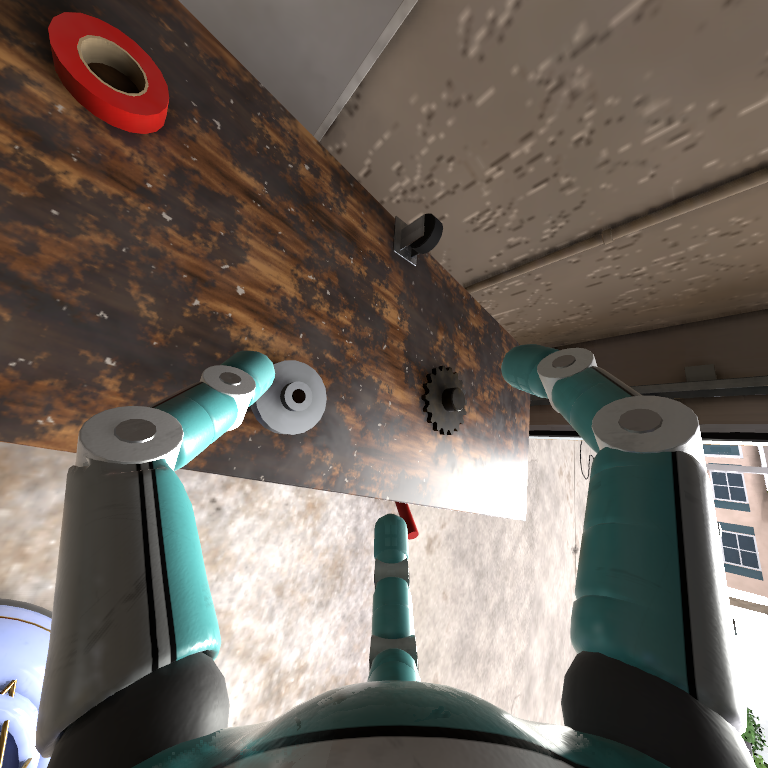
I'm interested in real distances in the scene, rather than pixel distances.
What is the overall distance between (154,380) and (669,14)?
0.67 m

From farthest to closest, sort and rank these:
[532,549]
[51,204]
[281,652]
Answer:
1. [532,549]
2. [281,652]
3. [51,204]

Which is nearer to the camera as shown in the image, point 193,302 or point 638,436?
point 638,436

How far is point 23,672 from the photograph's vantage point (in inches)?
21.92

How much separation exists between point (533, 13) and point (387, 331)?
0.42 metres

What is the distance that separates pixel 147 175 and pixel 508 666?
3.02 meters

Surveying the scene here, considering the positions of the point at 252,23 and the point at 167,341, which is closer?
the point at 167,341

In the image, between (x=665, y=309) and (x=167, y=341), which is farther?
(x=665, y=309)

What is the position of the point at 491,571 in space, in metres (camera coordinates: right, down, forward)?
(0.753, 1.314, 2.035)

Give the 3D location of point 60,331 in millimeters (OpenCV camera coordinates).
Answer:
(-214, -35, 192)

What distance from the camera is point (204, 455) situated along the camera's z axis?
239 millimetres

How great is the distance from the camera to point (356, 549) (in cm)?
130.9

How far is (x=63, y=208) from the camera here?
19.9 centimetres

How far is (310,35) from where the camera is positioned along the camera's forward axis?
0.38 metres

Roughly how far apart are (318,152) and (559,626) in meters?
3.88

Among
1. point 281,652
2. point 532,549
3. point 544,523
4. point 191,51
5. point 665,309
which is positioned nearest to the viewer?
point 191,51

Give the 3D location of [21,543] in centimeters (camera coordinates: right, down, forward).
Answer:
(-85.8, 37.7, 68.7)

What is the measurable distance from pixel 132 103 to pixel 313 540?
50.45 inches

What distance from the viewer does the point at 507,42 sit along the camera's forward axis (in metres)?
0.38

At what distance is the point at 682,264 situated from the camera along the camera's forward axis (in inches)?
24.82

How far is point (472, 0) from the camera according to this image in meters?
0.35

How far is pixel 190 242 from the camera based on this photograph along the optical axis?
24.9 cm

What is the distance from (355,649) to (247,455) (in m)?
1.47
